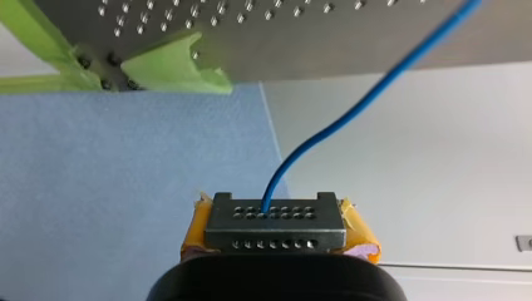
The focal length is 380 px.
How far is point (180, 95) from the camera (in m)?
0.381
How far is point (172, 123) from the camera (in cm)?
42.1
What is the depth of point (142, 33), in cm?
29.3
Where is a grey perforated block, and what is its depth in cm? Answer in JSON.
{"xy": [276, 220], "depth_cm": 11.2}
